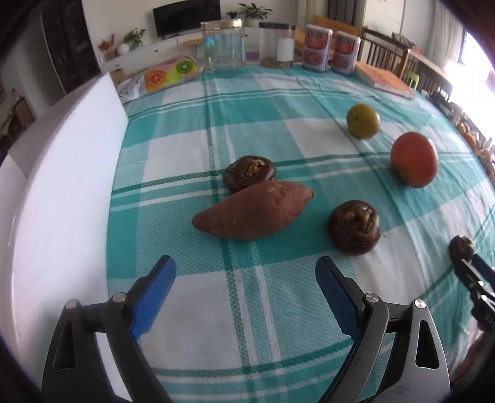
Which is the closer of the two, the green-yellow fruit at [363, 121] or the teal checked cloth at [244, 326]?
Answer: teal checked cloth
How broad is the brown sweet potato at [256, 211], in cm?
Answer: 3.7
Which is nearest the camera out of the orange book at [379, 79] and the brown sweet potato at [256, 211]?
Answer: brown sweet potato
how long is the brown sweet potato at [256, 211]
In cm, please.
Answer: 7.8
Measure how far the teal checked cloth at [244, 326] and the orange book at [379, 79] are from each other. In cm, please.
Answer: 58.8
